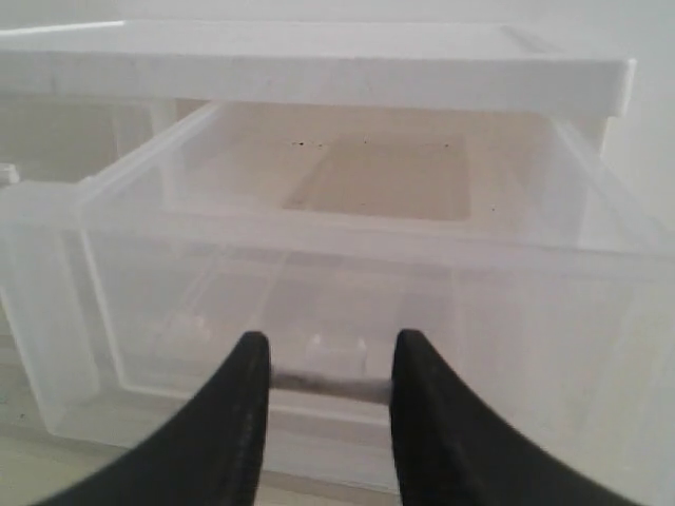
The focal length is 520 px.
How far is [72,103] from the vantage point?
0.225 meters

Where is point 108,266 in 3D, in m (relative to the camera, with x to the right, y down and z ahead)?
(-0.120, 0.019, 0.276)

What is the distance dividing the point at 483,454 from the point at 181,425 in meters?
0.041

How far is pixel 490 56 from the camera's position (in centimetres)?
18.6

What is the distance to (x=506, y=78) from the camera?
18.0cm

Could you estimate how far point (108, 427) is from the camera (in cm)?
32.5

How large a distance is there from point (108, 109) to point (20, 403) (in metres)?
0.225

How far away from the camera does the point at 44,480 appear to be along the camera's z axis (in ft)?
1.001

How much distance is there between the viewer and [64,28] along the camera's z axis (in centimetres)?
37.0

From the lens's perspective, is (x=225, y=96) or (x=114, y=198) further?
(x=114, y=198)

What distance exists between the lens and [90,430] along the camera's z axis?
1.082ft

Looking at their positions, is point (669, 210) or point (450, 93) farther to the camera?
point (669, 210)

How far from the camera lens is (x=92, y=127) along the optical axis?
231mm

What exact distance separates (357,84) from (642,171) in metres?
0.325

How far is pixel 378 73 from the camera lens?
0.189 m

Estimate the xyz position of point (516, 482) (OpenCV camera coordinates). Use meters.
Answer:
(0.021, 0.030, 0.063)

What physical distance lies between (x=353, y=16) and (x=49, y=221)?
0.911 feet

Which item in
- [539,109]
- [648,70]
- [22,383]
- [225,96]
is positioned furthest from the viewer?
[648,70]

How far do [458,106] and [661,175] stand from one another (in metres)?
0.312

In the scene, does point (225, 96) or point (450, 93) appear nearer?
point (450, 93)

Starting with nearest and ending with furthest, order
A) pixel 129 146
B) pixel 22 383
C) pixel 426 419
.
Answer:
pixel 426 419 < pixel 129 146 < pixel 22 383

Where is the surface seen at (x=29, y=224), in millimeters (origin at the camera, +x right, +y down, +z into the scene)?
(-156, -4, 267)
